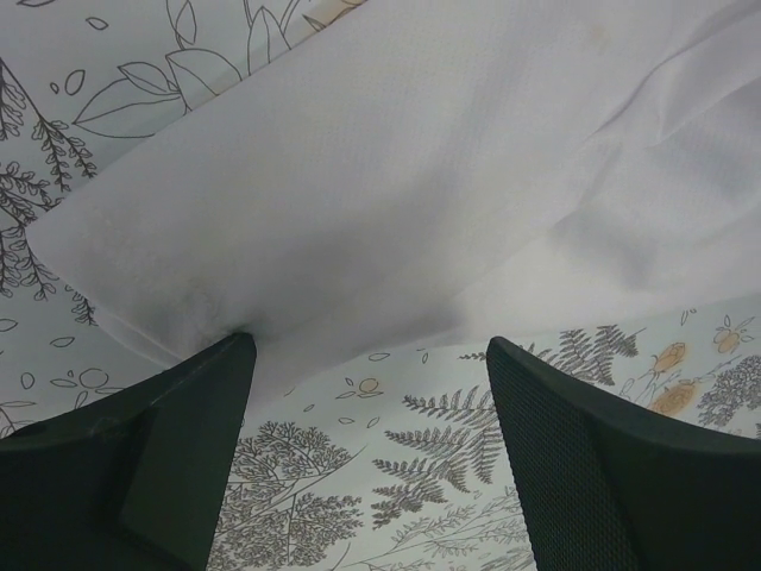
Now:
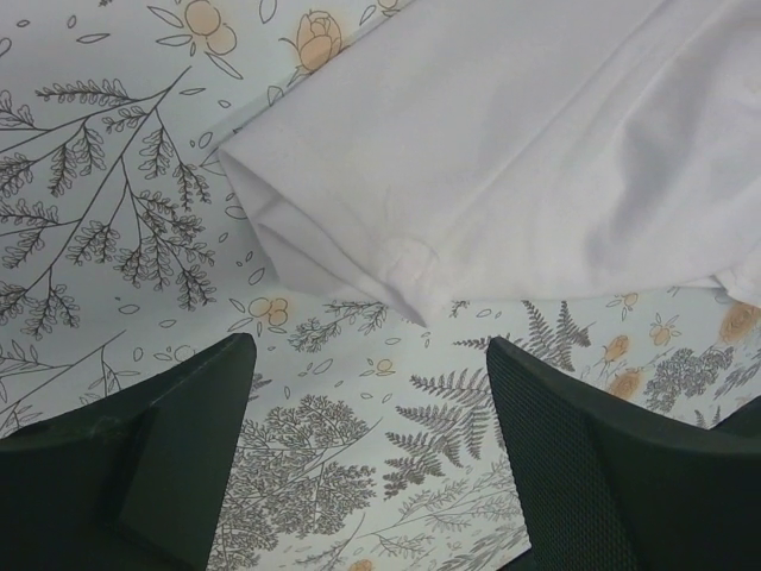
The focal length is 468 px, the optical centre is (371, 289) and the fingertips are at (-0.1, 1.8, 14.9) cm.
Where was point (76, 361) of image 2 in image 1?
out of view
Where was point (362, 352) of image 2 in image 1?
[338, 371]
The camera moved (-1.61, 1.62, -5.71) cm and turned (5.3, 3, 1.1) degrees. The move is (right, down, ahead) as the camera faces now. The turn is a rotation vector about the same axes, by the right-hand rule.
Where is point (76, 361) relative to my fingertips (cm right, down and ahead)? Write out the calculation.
Match in image 1: out of view, so can't triangulate
Estimated depth ≈ 18.1 cm
Right of the camera = (x - centre x) · depth / focal length = (76 - 371) · 18.1 / 468 = -11.4 cm
Down from the camera = (y - centre y) · depth / focal length = (361 - 289) · 18.1 / 468 = 2.8 cm
Offset = (right, down, depth) - fingertips = (-11.4, 2.8, 18.1) - (-0.1, 1.8, 14.9) = (-11.3, 1.0, 3.2) cm
Between the fingers? no
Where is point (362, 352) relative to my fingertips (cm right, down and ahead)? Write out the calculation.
Match in image 1: (338, 371)
Lens distortion: small
With the camera's turn undone = (338, 371) rotated by (-5.3, -3, -1.1) degrees = (314, 418)
Parallax in y = 418 - 352 = 66 px
Pixels from centre = 418 - 289 = 129 px
Depth = (focal length · move down - pixels from centre · move ahead) / parallax = (468 · 1.62 - 129 · (-5.71)) / 66 = (758.16 - (-736.59)) / 66 = 1494.75 / 66 = 22.6 cm
Right of the camera = (x - centre x) · depth / focal length = (362 - 371) · 22.6 / 468 = -0.4 cm
Down from the camera = (y - centre y) · depth / focal length = (352 - 289) · 22.6 / 468 = 3.0 cm
Offset = (right, down, depth) - fingertips = (-0.4, 3.0, 22.6) - (-0.1, 1.8, 14.9) = (-0.3, 1.2, 7.7) cm
Between the fingers? no
